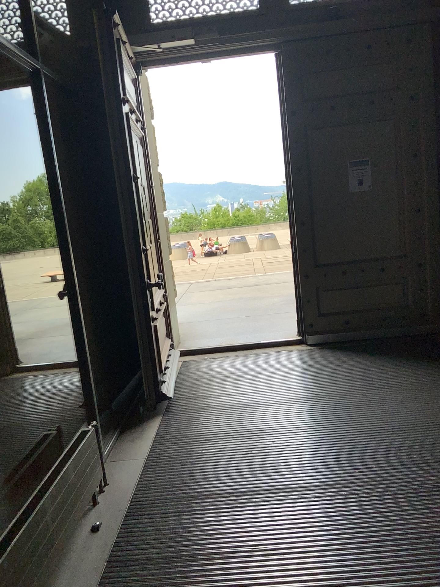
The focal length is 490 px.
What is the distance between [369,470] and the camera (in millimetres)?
2592

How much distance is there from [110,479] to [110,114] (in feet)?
7.84

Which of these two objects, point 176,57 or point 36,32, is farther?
point 176,57

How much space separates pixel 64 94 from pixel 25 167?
828 millimetres

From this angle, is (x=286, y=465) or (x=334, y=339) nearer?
(x=286, y=465)

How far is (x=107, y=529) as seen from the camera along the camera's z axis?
2.34m

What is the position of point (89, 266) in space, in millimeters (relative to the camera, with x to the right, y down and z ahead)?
(-1079, -211, 4004)

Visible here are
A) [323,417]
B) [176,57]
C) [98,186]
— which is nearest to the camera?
[323,417]

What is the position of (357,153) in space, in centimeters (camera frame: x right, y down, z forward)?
(131, -132, 468)

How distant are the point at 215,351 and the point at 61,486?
9.59 ft

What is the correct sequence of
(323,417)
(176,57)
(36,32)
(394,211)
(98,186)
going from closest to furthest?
(36,32)
(323,417)
(98,186)
(176,57)
(394,211)

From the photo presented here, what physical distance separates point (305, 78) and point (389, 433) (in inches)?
131

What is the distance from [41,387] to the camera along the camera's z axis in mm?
3682

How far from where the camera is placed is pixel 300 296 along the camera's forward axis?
4.91 metres

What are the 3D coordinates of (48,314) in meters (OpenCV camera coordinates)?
(-1.27, 0.16, 3.60)

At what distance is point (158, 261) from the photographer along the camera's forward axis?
16.0 feet

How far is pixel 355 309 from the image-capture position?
4.90m

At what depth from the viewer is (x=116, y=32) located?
3.33 metres

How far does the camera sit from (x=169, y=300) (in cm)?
493

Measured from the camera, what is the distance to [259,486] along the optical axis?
8.43ft

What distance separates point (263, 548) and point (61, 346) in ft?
7.16

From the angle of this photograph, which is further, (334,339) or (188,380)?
(334,339)

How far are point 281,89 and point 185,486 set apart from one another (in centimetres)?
371
